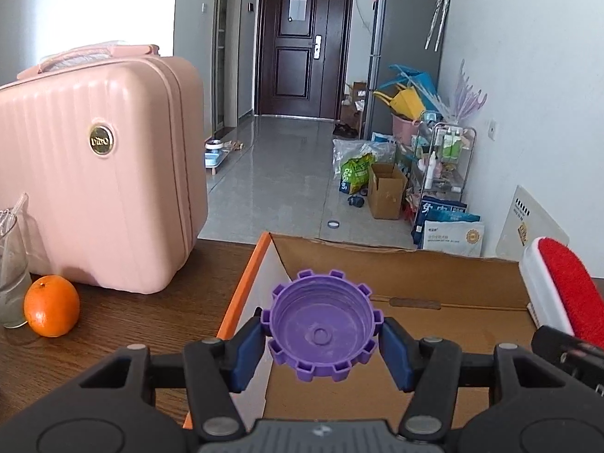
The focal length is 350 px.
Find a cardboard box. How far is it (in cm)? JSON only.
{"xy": [388, 183], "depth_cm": 204.3}
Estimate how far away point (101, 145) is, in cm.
23.3
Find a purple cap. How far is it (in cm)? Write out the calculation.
Location: (321, 321)
Edge pixels: (274, 299), (371, 354)
Span in the image = sqrt((371 - 274)**2 + (354 - 299)**2) = 112 px
True span ~ 4.7 cm
Distance from the camera = focal length * true span / span in the image = 350 * 4.7 / 112 = 14.7 cm
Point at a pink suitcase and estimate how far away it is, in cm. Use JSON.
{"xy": [103, 142], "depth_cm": 23.2}
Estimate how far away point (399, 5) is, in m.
2.183
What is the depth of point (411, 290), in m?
0.357
